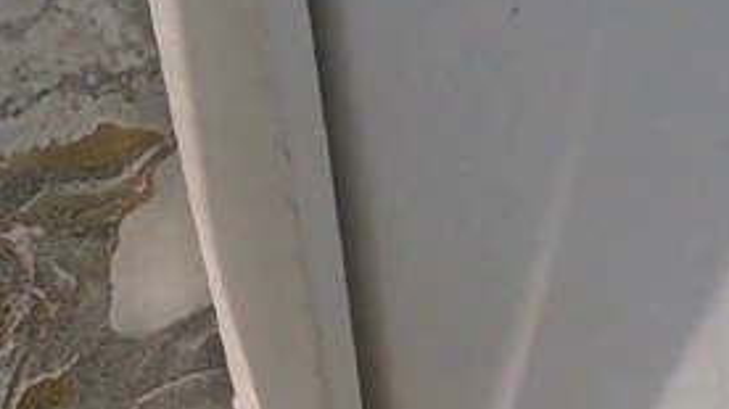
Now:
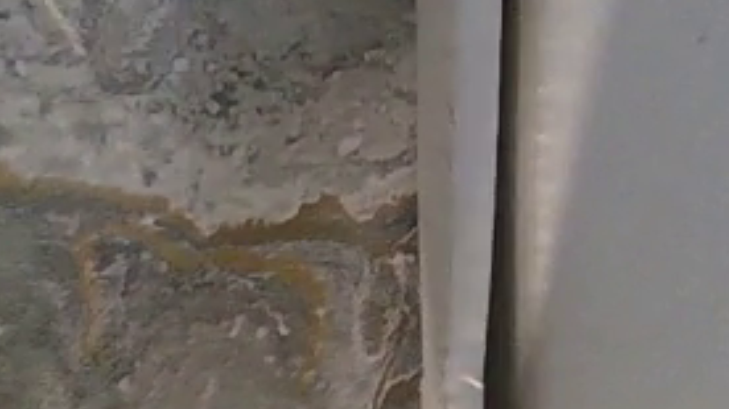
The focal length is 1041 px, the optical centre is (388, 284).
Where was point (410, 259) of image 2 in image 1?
[37, 233]
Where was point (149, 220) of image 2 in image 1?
out of view
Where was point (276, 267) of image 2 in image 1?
out of view
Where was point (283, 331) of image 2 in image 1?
out of view
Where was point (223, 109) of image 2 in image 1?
out of view
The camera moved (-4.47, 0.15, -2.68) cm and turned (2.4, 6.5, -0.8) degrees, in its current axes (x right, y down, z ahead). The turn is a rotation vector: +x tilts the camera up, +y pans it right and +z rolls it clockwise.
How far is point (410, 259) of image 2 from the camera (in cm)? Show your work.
Same point in image 1: (37, 233)
Lens distortion: small
Without the rotation = (37, 233) rotated by (-2.4, -6.5, 0.8) degrees = (-99, 269)
Parallax in x = -99 - 410 = -509 px
Pixels from centre = -99 - 388 = -487 px
Depth = (focal length * move right - pixels from centre * move ahead) / parallax = (1041 * (-4.47) - (-487) * (-2.68)) / (-509) = (-4653.27 - 1305.16) / (-509) = -5958.43 / (-509) = 11.7 cm
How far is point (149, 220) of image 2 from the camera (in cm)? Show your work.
Same point in image 1: out of view, so can't triangulate
Depth by eye: about 9.6 cm
